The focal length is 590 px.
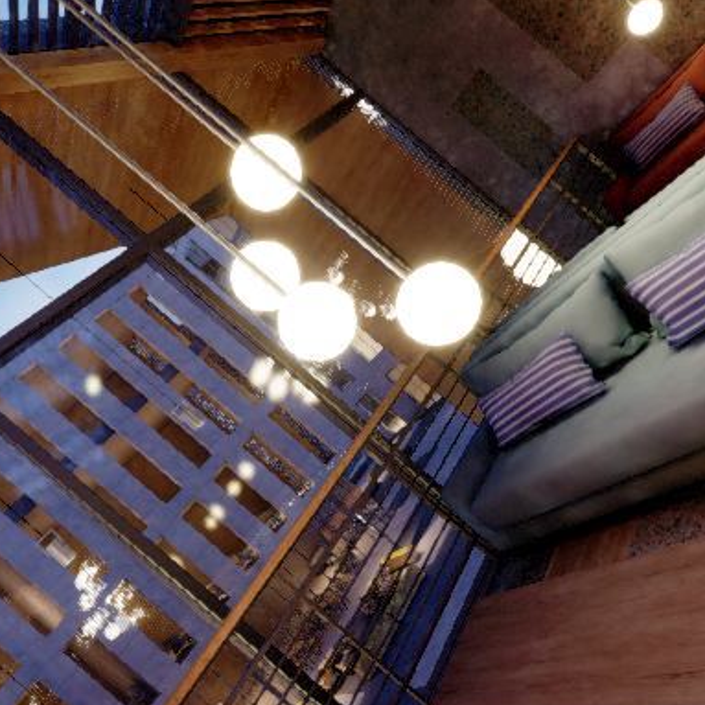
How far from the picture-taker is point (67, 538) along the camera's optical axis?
2439cm

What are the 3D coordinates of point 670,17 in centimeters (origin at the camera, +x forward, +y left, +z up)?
(620, -276, 292)

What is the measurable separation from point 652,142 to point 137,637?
18931 millimetres

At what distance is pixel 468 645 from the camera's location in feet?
8.20

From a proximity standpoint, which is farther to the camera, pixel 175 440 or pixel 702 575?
pixel 175 440

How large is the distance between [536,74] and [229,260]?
35.1 m

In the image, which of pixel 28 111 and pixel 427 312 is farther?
pixel 28 111

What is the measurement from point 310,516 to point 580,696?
1.59m

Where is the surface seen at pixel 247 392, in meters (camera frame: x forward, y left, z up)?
(27.54, 5.09, -2.01)

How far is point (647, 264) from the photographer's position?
2.91 metres

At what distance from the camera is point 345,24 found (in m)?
7.45

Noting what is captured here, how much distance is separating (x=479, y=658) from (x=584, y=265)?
7.05 ft

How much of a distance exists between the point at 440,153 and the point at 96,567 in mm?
24078

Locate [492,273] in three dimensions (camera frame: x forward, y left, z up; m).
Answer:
(8.36, -1.77, 0.98)

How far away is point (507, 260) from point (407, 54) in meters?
2.72

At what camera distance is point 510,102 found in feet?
23.4

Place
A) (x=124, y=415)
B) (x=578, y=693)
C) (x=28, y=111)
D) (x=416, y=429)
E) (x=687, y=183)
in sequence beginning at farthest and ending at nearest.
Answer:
(x=416, y=429)
(x=124, y=415)
(x=28, y=111)
(x=687, y=183)
(x=578, y=693)

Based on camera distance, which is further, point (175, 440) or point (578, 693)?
point (175, 440)

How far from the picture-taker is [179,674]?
697 inches

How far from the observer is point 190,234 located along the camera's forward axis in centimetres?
4059

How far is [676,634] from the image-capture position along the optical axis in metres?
1.74

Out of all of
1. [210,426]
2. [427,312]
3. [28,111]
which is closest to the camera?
[427,312]

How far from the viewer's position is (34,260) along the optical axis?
7421mm
